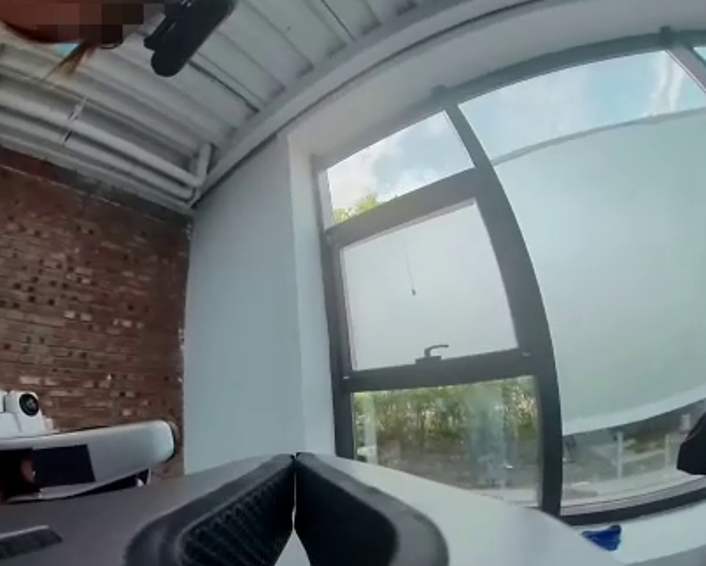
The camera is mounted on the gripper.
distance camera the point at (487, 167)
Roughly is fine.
124 cm
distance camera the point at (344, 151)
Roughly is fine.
181 cm
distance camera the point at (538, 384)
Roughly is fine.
90 cm
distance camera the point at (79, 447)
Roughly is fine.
7 cm
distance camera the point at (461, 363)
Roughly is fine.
108 cm
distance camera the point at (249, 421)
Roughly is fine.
115 cm
